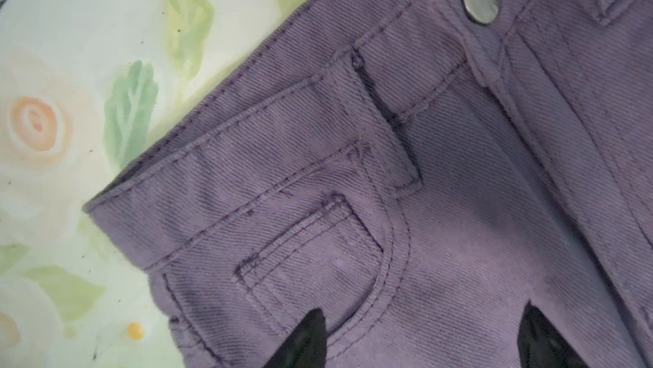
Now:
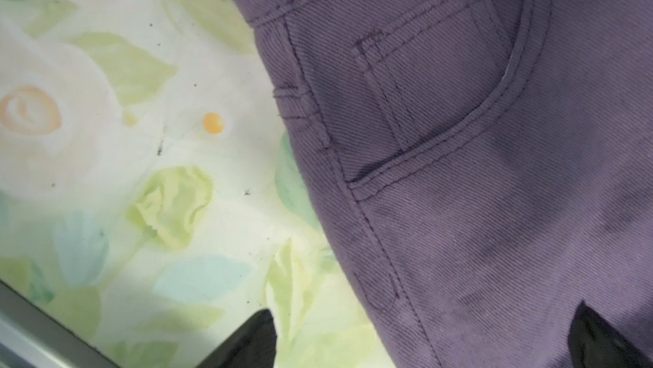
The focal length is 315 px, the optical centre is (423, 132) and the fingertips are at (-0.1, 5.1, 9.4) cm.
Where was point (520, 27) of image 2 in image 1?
[385, 240]
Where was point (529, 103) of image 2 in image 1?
[405, 306]
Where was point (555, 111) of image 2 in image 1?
[433, 310]
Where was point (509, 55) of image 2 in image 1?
[379, 264]
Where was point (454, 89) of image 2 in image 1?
[333, 296]
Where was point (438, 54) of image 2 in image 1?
[313, 267]
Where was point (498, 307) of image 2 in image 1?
out of view
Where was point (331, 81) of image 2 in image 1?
[214, 307]
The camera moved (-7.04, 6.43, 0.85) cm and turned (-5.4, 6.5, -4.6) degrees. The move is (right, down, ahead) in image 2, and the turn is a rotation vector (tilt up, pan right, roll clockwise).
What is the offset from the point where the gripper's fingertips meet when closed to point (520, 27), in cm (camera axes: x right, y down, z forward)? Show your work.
Match in image 1: (385, 240)
Lens distortion: small
Without the rotation = (385, 240) rotated by (5.4, -6.5, 4.6) degrees = (342, 205)
Parallax in x = 342 - 520 = -178 px
Pixels from centre = 342 - 423 = -81 px
Depth = (focal length * move right - pixels from centre * move ahead) / parallax = (315 * (-7.04) - (-81) * 0.85) / (-178) = (-2217.6 - (-68.85)) / (-178) = -2148.75 / (-178) = 12.1 cm
Right of the camera: about 3.7 cm
Down from the camera: about -3.8 cm
Offset = (right, down, depth) - fingertips = (3.7, -3.8, 12.1) - (-0.1, 5.1, 9.4) = (3.8, -8.9, 2.7) cm
Would closing now pinch that exact spot? no
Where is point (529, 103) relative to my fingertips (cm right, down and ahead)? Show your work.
Match in image 1: (405, 306)
Lens distortion: small
Without the rotation = (405, 306) rotated by (5.4, -6.5, 4.6) degrees = (358, 268)
Parallax in x = 358 - 529 = -171 px
Pixels from centre = 358 - 423 = -65 px
Depth = (focal length * move right - pixels from centre * move ahead) / parallax = (315 * (-7.04) - (-65) * 0.85) / (-171) = (-2217.6 - (-55.25)) / (-171) = -2162.35 / (-171) = 12.6 cm
Right of the camera = (x - centre x) * depth / focal length = (529 - 423) * 12.6 / 315 = 4.2 cm
Down from the camera = (y - centre y) * depth / focal length = (103 - 132) * 12.6 / 315 = -1.2 cm
Offset = (right, down, depth) - fingertips = (4.2, -1.2, 12.6) - (-0.1, 5.1, 9.4) = (4.3, -6.3, 3.2) cm
Would closing now pinch that exact spot? no
